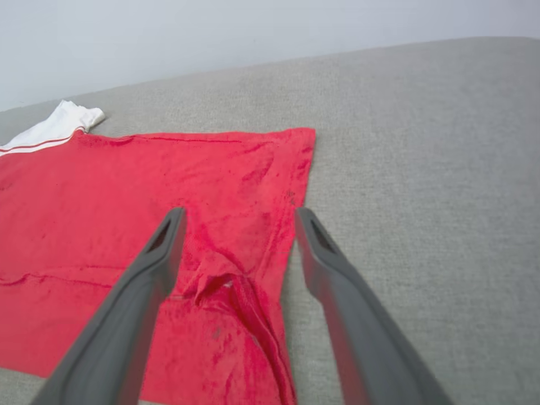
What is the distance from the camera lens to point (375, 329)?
0.212 feet

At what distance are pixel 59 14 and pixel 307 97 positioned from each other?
58.4 cm

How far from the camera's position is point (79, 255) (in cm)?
21.8

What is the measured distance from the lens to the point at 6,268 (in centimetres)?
22.1

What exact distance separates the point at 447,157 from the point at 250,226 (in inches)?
6.65

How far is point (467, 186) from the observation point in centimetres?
21.8

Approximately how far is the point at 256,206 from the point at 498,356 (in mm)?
169

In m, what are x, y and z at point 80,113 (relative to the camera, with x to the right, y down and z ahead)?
(-0.275, -0.130, 0.365)

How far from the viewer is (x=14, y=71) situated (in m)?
0.604

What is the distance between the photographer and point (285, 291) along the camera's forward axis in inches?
7.30

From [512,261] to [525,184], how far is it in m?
0.069

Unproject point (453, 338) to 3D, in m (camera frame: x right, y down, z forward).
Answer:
(0.102, 0.077, 0.164)

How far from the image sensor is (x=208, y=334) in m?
0.175

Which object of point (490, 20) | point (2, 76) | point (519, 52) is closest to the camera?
point (519, 52)

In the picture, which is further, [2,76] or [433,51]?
[2,76]

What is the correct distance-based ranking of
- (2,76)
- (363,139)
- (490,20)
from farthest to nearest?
(2,76), (490,20), (363,139)

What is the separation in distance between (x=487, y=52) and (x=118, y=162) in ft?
1.456

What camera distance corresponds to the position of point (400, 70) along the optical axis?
1.069 ft

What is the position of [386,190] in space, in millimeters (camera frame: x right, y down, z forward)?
(89, -10, 222)

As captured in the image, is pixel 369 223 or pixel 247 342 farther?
pixel 369 223

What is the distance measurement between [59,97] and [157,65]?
1.036 ft

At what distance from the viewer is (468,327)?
0.166 m

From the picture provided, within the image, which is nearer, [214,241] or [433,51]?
[214,241]
